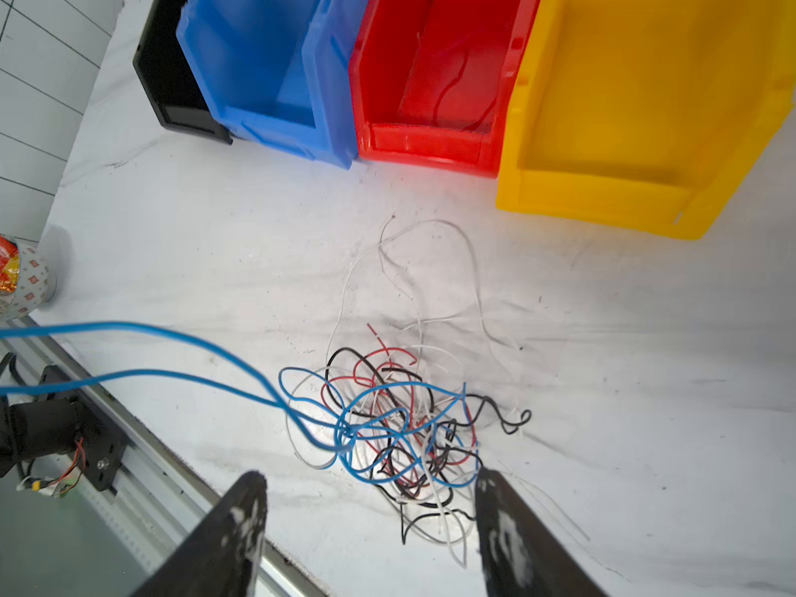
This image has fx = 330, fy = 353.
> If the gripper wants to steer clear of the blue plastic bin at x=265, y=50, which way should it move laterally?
right
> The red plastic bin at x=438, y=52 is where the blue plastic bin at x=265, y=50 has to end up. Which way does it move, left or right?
right
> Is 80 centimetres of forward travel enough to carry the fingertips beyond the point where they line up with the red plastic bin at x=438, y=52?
yep
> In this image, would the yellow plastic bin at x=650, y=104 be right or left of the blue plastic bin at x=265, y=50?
right
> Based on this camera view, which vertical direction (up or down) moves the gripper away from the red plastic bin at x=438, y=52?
down
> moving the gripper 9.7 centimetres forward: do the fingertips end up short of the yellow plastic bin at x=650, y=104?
yep
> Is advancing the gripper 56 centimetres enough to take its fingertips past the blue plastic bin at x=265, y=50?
yep
